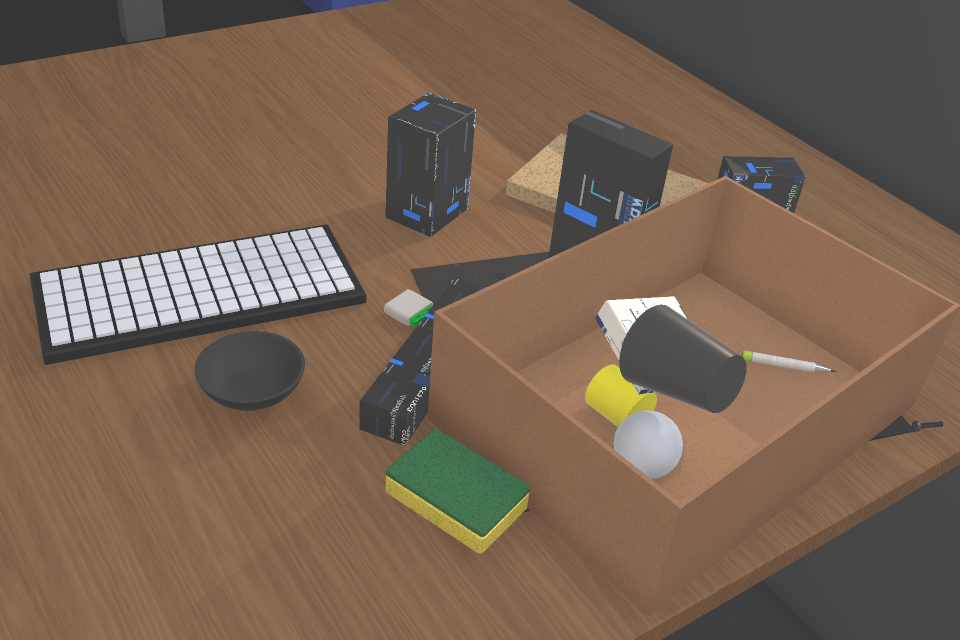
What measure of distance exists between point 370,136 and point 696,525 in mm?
737

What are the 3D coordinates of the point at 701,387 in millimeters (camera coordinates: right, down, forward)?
(168, 51, 780)

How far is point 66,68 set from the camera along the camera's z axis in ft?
4.490

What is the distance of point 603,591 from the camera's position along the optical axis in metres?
0.777

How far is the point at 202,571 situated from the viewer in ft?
2.502

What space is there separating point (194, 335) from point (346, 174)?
331mm

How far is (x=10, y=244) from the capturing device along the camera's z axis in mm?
1057

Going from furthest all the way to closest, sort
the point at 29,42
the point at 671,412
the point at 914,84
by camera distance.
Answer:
the point at 29,42 > the point at 914,84 > the point at 671,412

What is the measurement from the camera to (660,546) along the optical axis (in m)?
0.719

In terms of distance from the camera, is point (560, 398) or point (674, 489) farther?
point (560, 398)

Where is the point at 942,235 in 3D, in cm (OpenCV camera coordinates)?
(54.6, -10.0, 121.5)

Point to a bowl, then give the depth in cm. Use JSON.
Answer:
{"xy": [250, 370], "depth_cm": 93.1}

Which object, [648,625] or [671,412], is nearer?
[648,625]

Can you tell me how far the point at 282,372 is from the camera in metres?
0.928

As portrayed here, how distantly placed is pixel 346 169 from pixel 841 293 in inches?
22.83

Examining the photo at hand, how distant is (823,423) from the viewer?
0.805 meters

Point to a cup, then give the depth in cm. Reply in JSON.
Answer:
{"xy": [681, 361], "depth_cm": 79.1}

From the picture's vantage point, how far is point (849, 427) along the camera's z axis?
862 millimetres

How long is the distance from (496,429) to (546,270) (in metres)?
0.159
